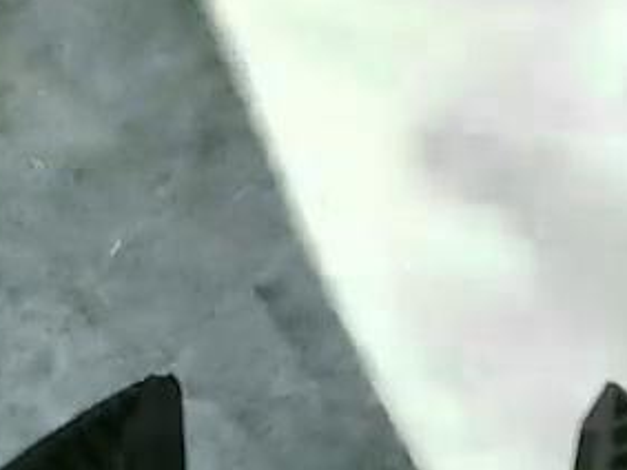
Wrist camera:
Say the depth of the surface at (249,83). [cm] 18 cm
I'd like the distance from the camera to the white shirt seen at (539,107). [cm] 19 cm
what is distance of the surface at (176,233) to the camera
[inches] 8 in
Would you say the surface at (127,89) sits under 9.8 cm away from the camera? no
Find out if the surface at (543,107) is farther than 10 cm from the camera yes
